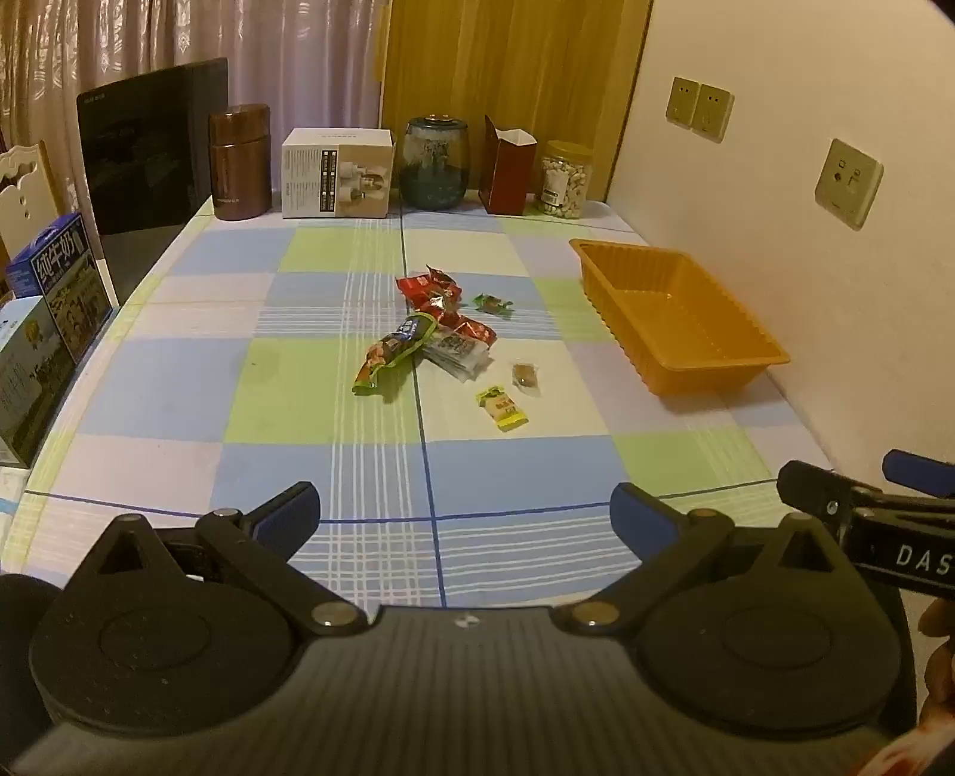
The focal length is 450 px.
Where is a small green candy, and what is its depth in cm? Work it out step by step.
Pixel: (493, 303)
Edge pixels: (472, 299), (513, 310)
Size in pixels = sqrt((513 - 472)^2 + (310 - 299)^2) = 42 px
Real size ≈ 5.4 cm
Depth = focal length * real size / size in pixels = 450 * 5.4 / 42 = 57.9 cm
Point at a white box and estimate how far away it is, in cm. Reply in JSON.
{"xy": [338, 174], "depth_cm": 64.7}
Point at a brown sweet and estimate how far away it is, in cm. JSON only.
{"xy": [527, 376], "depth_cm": 44.7}
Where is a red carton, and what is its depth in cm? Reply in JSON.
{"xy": [508, 174], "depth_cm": 72.1}
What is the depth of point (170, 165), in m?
0.74
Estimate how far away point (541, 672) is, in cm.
4.8
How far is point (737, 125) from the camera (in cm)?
50.5
